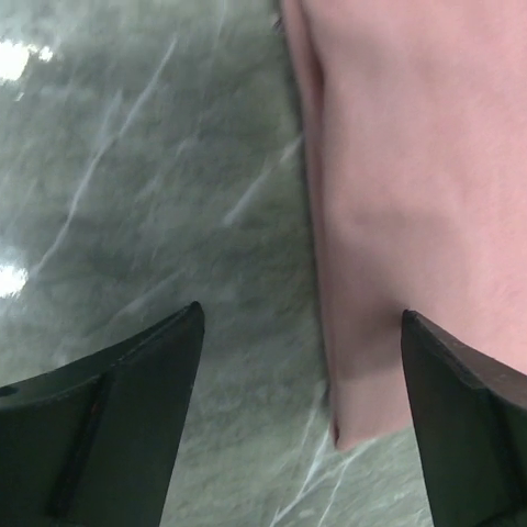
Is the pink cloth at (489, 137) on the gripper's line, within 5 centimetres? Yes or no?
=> no
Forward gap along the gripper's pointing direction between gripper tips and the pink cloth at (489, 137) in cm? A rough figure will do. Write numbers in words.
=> six centimetres
